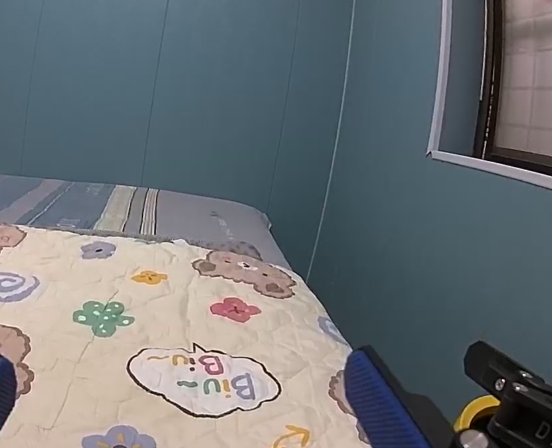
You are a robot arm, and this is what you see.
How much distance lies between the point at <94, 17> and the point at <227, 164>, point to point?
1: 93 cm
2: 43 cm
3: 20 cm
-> 1
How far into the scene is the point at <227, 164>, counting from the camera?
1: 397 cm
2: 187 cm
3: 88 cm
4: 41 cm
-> 2
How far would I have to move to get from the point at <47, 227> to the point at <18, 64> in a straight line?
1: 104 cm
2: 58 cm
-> 1
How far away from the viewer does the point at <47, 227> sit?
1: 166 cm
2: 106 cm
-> 2
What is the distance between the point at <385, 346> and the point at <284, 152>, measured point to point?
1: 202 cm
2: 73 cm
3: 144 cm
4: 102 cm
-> 4
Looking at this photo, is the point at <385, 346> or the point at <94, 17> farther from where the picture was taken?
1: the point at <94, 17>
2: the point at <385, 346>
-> 1
